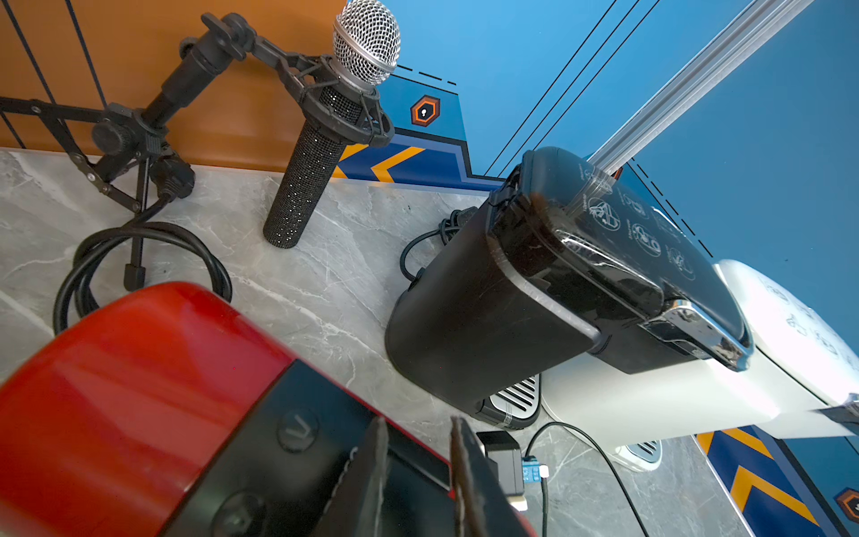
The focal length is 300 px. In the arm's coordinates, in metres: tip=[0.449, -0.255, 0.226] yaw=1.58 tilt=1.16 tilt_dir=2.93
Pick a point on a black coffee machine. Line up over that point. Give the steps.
Black coffee machine: pixel (568, 273)
Going straight down, the gripper lands at: (410, 437)
Error right in the image ≈ 0.099 m
Error up in the image ≈ 0.088 m
Image right, in the arm's axes = (cos(yaw), sin(yaw)) = (cos(1.58), sin(1.58)) = (-0.009, 1.000)
Image up, in the arm's axes = (-sin(yaw), cos(yaw)) = (-1.000, -0.009)
Move = error right × image right + error up × image up = 0.099 × (-0.009, 1.000) + 0.088 × (-1.000, -0.009) = (-0.089, 0.098) m
Goal = tip + move = (0.449, -0.255) + (-0.089, 0.098) = (0.360, -0.157) m
Distance to move = √((-0.089)² + 0.098²) = 0.132 m
Already lined up (within 0.02 m)? 0.132 ≥ 0.02, so no
